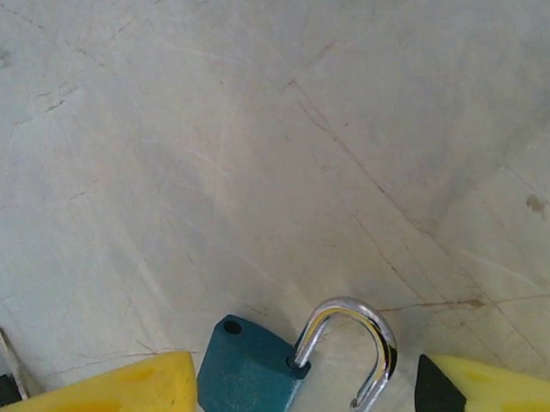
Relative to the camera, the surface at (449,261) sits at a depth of eight centimetres.
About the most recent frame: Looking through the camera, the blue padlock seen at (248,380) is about ten centimetres away.
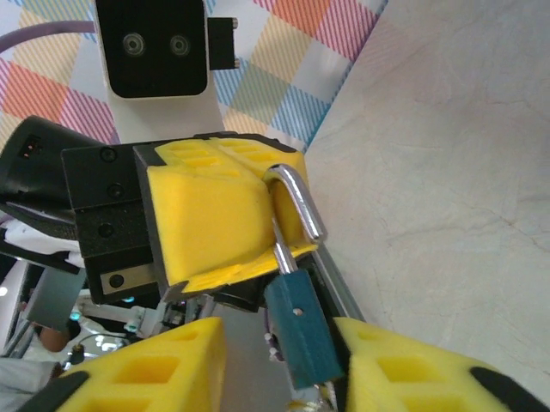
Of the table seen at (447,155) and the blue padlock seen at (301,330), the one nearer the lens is the blue padlock.
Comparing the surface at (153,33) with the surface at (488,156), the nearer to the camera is the surface at (153,33).
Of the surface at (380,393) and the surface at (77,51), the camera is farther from the surface at (77,51).
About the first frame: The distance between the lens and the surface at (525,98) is seven centimetres.
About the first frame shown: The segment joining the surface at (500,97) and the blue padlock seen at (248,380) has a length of eight centimetres.
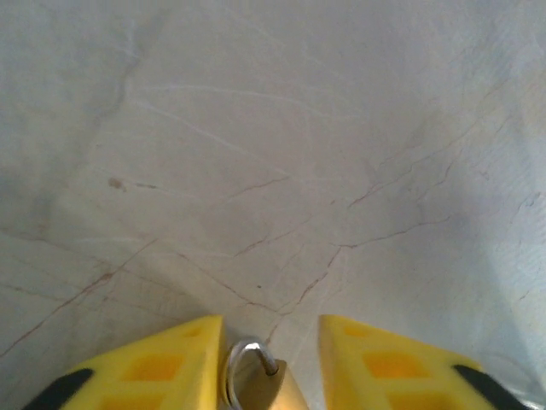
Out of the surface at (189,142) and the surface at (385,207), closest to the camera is the surface at (189,142).
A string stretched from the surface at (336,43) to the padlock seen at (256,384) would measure twelve centimetres.
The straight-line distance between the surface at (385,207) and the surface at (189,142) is nine centimetres.
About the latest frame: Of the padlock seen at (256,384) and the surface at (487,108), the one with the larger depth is the surface at (487,108).
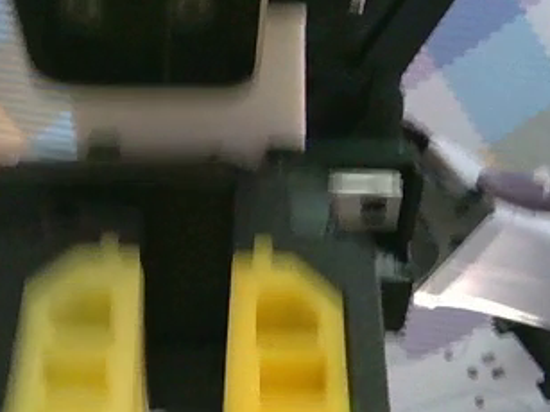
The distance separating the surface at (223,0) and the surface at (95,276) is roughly five centimetres.
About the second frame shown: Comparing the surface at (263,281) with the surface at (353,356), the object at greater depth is the surface at (263,281).
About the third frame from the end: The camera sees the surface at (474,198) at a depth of twenty-seven centimetres.
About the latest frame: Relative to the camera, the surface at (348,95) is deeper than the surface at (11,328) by thirteen centimetres.
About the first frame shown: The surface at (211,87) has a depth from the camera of ten centimetres.
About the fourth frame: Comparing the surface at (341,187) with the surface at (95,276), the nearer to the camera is the surface at (95,276).
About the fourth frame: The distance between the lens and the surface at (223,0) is eleven centimetres.
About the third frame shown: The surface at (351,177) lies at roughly thirteen centimetres from the camera.
